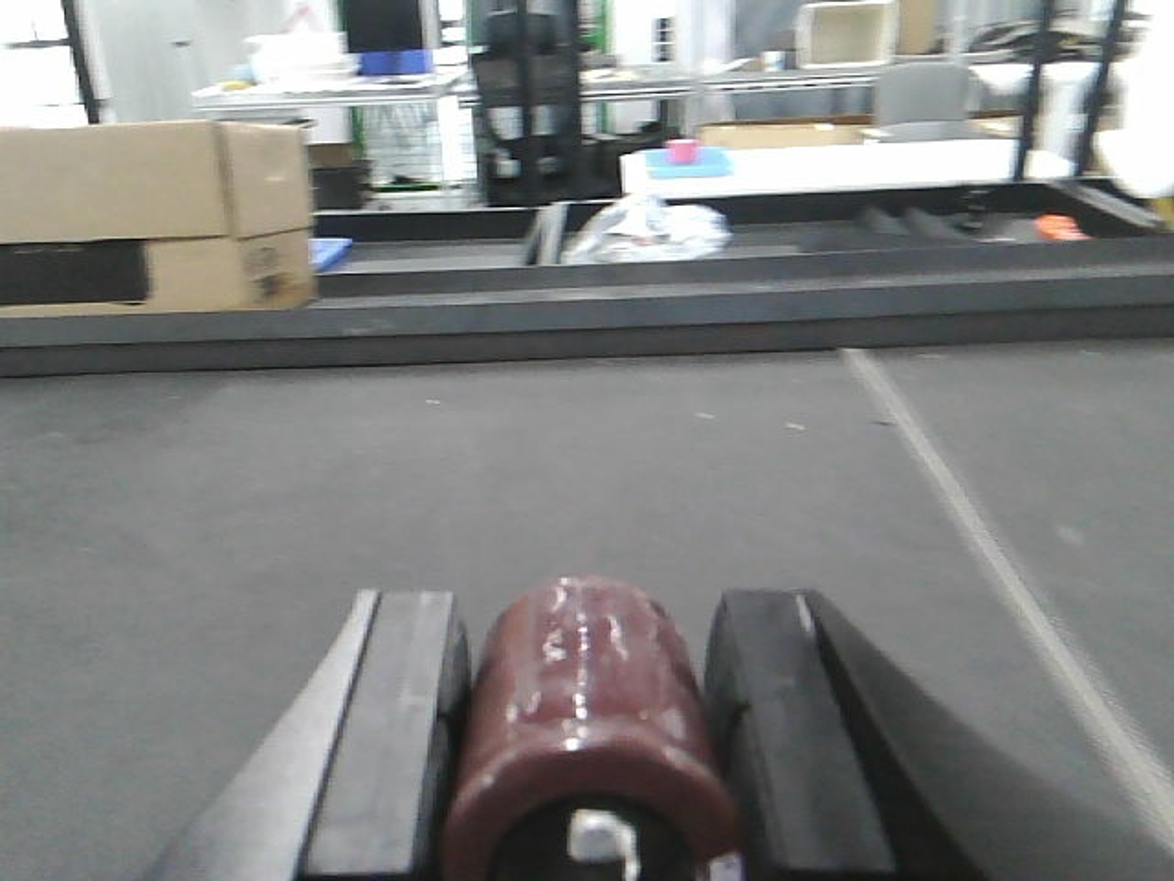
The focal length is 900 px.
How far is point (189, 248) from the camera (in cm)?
103.1
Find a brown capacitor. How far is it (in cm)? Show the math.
Location: (584, 711)
Endpoints: (467, 733), (703, 715)
Size in pixels = sqrt((703 - 467)**2 + (733 - 715)**2) = 237 px
Physical size ~ 2.5 cm
Distance from the camera = focal length * physical size / size in pixels = 900 * 2.5 / 237 = 9.5 cm
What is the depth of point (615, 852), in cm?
8.5
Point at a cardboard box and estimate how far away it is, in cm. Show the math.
Location: (156, 215)
Endpoints: (151, 123), (157, 310)
Size in pixels = sqrt((157 - 151)**2 + (310 - 123)**2) = 187 px
Physical size ~ 20.9 cm
Distance from the camera = focal length * physical size / size in pixels = 900 * 20.9 / 187 = 100.6 cm
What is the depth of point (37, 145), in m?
0.993
